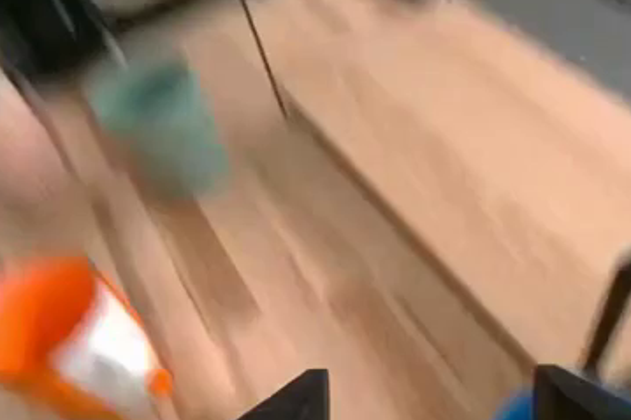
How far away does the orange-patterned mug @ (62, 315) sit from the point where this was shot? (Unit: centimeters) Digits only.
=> 37.5
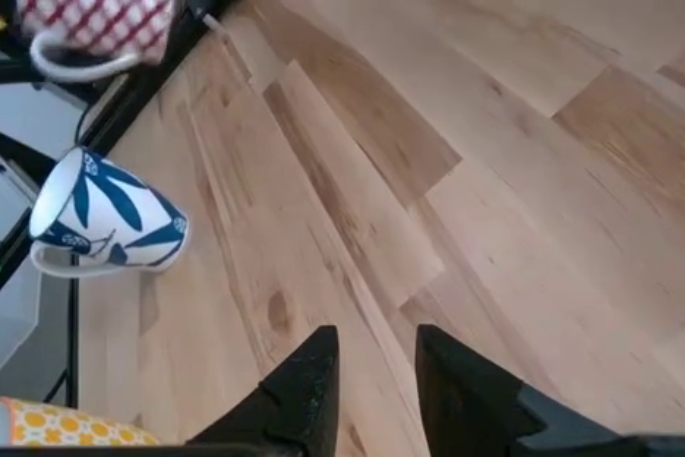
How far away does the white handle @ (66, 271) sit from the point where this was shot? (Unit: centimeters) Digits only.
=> 41.6
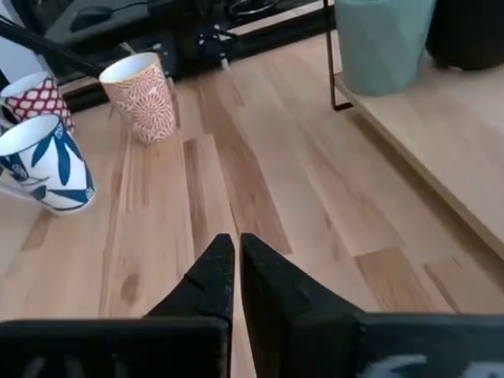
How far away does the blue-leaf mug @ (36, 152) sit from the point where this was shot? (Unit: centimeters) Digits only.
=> 36.1
